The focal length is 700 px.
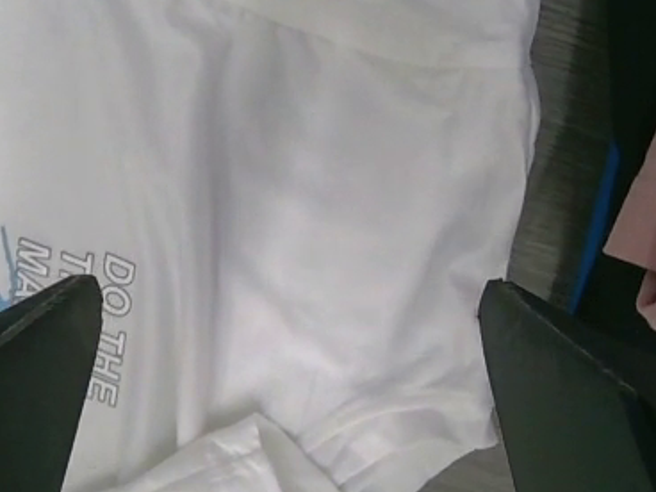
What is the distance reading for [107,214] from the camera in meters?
0.26

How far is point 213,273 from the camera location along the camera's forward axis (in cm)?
26.5

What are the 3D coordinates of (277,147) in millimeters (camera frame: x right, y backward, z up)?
(-19, -257, 37)

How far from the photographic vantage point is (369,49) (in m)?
0.25

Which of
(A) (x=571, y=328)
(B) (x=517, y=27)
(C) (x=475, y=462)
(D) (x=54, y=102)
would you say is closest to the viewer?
(A) (x=571, y=328)

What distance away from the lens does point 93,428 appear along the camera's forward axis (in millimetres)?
281

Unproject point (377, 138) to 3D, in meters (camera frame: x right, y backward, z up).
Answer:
(0.018, -0.256, 0.040)

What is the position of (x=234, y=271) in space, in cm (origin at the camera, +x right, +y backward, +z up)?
(-3.6, -26.6, -1.0)

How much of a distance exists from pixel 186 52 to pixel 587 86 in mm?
148

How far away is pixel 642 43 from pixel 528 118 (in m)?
0.04

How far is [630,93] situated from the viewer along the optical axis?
227mm

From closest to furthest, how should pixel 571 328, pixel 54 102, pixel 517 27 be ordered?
pixel 571 328 < pixel 517 27 < pixel 54 102

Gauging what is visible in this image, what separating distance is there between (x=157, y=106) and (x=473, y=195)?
120mm

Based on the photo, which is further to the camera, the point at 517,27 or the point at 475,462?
the point at 475,462

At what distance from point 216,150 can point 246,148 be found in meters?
0.01

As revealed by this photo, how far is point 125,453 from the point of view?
0.925ft

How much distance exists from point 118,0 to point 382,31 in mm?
96

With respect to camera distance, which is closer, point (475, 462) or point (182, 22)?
point (182, 22)

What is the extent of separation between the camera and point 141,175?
10.17 inches

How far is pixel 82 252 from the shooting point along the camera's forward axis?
0.868 feet

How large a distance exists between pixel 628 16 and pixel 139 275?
19.5 centimetres

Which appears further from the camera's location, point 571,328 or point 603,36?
point 603,36

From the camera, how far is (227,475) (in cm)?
26.2
